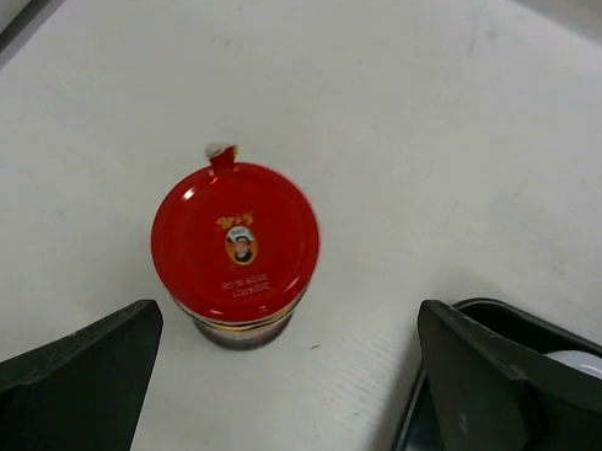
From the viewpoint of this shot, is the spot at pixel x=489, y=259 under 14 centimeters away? no
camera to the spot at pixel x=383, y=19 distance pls 40.4 centimeters
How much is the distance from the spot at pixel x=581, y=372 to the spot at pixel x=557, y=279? 28.7 centimeters
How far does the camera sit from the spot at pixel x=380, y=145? 36.3 centimeters
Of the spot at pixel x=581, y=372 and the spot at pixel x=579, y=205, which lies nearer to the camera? the spot at pixel x=581, y=372
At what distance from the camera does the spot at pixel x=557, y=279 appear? 34.1 centimeters
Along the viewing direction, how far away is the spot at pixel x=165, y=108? 35.5 centimeters
